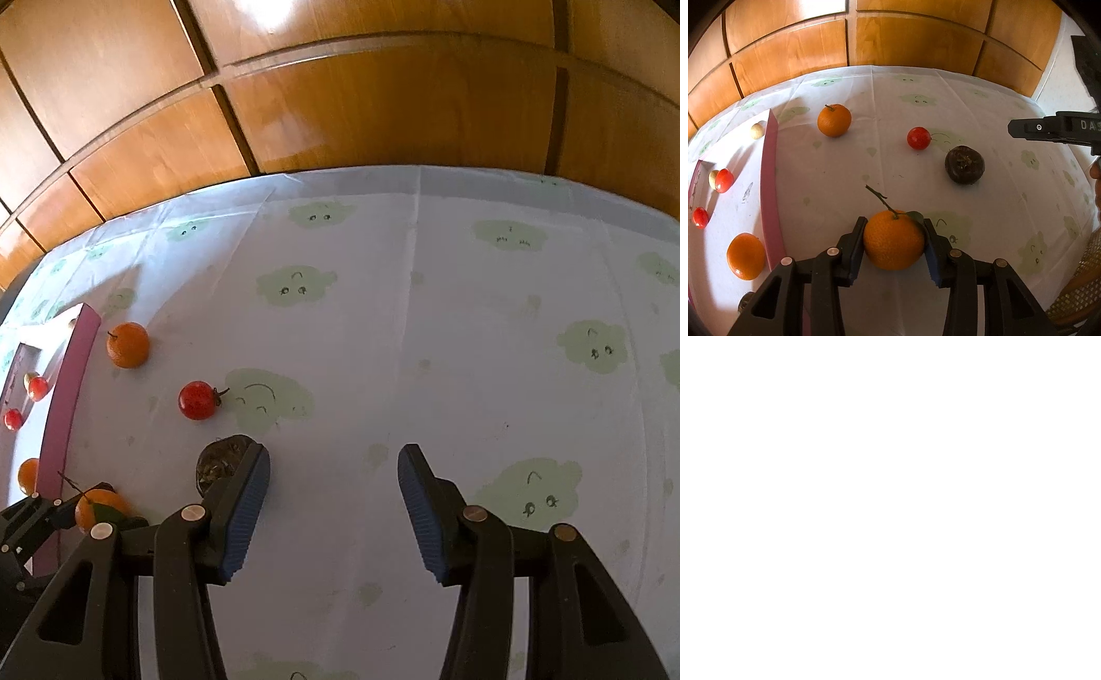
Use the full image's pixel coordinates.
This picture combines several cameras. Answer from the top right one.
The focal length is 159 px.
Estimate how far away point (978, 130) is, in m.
0.215
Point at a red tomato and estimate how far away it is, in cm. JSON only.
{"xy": [918, 137], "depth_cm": 16.1}
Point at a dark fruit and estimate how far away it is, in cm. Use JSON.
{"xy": [964, 165], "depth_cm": 14.1}
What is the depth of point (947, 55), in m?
0.330
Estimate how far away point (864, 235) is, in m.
0.092
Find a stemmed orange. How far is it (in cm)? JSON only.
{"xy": [893, 242], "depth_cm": 8.2}
